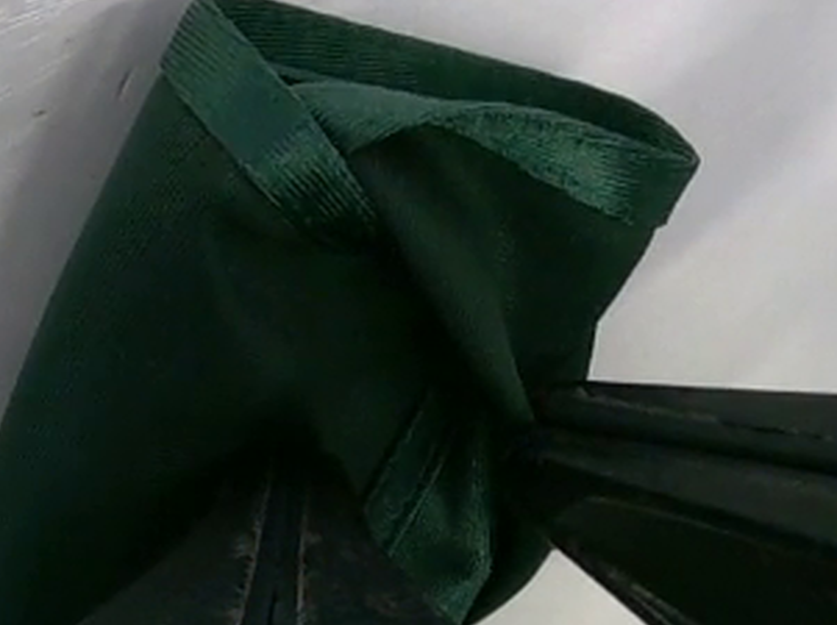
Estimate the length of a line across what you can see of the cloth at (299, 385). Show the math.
Real size ≈ 5.6 cm
Endpoints: (56, 290), (496, 463)
Apparent size = √((496 - 56)² + (463 - 290)²) = 473 px
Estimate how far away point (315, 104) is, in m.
0.116
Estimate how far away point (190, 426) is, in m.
0.119
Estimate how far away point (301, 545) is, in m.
0.105
